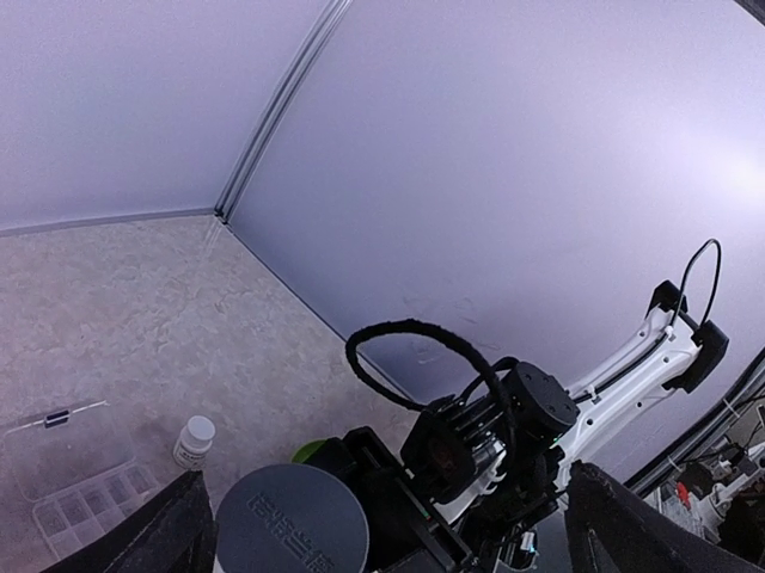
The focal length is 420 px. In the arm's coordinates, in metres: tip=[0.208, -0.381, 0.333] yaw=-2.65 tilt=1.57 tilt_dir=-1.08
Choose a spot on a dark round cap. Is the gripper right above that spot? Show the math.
Dark round cap: at (288, 518)
Spot straight below the gripper: (314, 557)
Error right in the image ≈ -0.010 m
Error up in the image ≈ 0.012 m
Image right, in the arm's axes = (cos(yaw), sin(yaw)) = (cos(-2.65), sin(-2.65)) = (-0.882, -0.472)
Image up, in the arm's axes = (-sin(yaw), cos(yaw)) = (0.472, -0.882)
Move = error right × image right + error up × image up = -0.010 × (-0.882, -0.472) + 0.012 × (0.472, -0.882) = (0.014, -0.006) m
Goal = tip + move = (0.208, -0.381) + (0.014, -0.006) = (0.222, -0.387) m
Length of the move = √(0.014² + (-0.006)²) = 0.015 m
Lined up (within 0.02 m)? 0.015 < 0.02, so yes
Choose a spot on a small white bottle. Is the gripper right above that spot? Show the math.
Small white bottle: at (195, 441)
Spot straight below the gripper: (314, 557)
Error right in the image ≈ -0.044 m
Error up in the image ≈ 0.197 m
Image right, in the arm's axes = (cos(yaw), sin(yaw)) = (cos(-2.65), sin(-2.65)) = (-0.882, -0.472)
Image up, in the arm's axes = (-sin(yaw), cos(yaw)) = (0.472, -0.882)
Move = error right × image right + error up × image up = -0.044 × (-0.882, -0.472) + 0.197 × (0.472, -0.882) = (0.132, -0.153) m
Goal = tip + move = (0.208, -0.381) + (0.132, -0.153) = (0.340, -0.534) m
Length of the move = √(0.132² + (-0.153)²) = 0.202 m
Lined up (within 0.02 m)? 0.202 ≥ 0.02, so no
